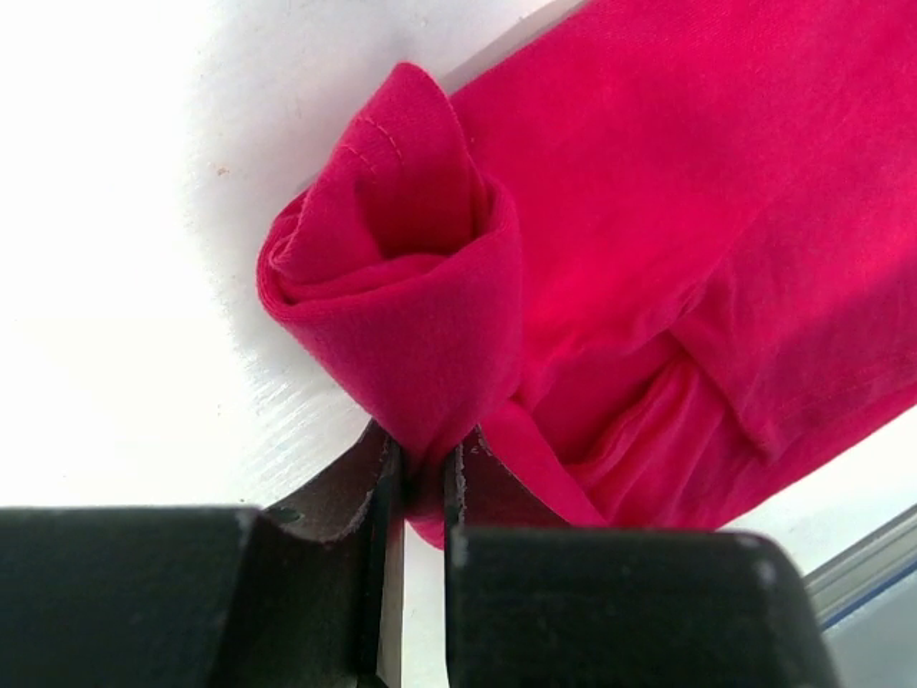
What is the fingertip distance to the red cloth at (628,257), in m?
0.070
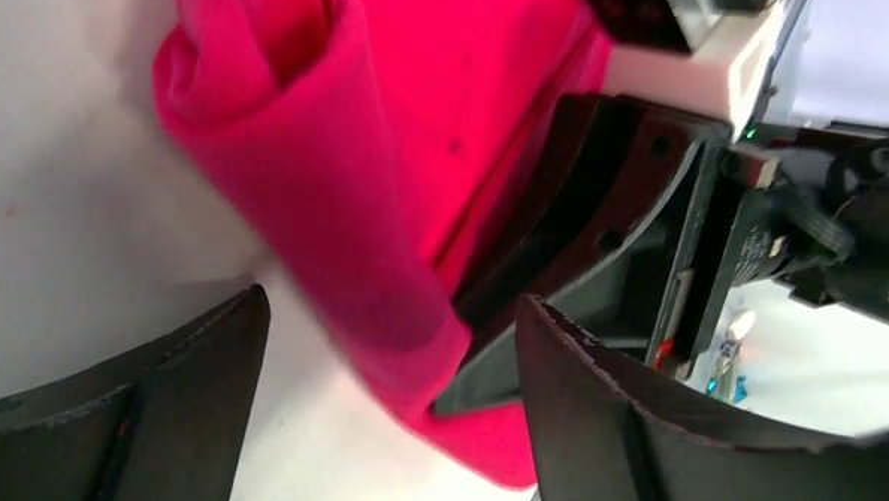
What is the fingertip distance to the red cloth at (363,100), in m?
0.054
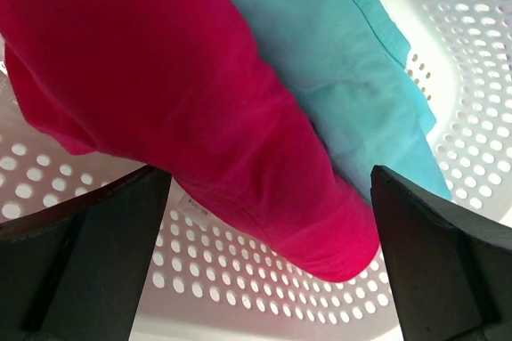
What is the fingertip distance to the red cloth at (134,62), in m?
0.069
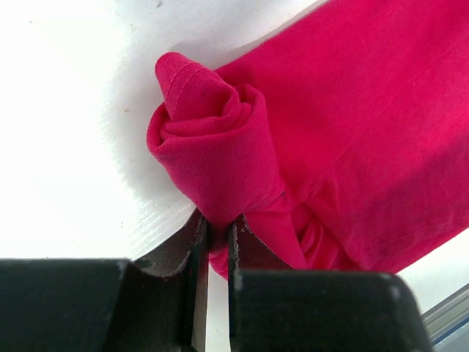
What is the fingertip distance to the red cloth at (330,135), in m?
0.076
